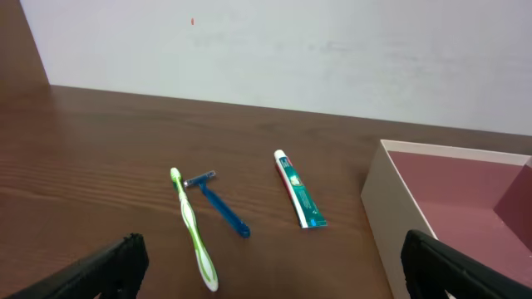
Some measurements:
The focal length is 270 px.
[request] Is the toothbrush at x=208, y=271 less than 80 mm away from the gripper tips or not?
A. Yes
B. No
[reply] B
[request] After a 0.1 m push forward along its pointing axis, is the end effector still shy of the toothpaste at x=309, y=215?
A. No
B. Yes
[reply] B
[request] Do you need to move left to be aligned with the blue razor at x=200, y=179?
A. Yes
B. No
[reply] A
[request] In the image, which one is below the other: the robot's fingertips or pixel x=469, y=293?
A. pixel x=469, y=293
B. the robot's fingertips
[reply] A
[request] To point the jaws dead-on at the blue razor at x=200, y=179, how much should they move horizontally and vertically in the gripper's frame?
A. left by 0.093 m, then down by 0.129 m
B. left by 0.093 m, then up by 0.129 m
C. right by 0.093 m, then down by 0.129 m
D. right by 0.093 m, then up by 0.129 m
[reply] A
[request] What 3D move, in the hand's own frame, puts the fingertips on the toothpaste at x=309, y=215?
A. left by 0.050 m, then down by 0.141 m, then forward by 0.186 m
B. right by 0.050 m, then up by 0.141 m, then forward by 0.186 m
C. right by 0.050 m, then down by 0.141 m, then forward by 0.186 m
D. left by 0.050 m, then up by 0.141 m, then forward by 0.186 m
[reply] C
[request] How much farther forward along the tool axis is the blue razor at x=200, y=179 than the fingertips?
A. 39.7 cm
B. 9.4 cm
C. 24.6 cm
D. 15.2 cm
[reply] C
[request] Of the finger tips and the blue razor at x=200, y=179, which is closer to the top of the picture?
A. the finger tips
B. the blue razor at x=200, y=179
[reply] B
